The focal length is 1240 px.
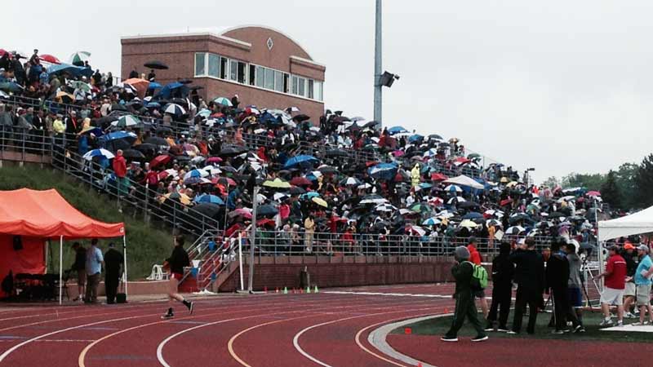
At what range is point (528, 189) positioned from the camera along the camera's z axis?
231 feet

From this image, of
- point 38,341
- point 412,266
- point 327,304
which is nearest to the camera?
point 38,341

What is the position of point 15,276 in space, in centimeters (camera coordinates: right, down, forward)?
(-806, 240, 3203)

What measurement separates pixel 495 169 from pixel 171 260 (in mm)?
50324

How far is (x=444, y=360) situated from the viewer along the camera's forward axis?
18.2m

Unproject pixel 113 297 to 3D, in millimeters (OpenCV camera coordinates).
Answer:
(-5460, 2912, 31656)

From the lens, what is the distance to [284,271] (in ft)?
139

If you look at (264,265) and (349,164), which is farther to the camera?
(349,164)

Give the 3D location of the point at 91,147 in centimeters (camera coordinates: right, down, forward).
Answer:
(-795, -123, 4191)

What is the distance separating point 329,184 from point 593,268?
1129cm

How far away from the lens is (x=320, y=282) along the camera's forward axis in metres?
44.6

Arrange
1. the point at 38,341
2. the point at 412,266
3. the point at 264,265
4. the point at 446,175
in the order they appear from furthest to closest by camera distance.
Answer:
1. the point at 446,175
2. the point at 412,266
3. the point at 264,265
4. the point at 38,341

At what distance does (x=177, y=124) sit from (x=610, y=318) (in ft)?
86.0

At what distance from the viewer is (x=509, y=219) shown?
192ft

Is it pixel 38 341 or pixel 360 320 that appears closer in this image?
pixel 38 341

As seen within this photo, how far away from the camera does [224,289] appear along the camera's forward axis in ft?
129

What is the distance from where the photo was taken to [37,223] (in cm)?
3008

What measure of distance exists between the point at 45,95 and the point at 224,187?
7.32 m

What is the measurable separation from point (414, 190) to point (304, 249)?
14.2 meters

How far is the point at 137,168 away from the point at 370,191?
46.1 ft

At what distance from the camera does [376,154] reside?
6228 cm

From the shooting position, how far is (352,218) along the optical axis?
4941 centimetres
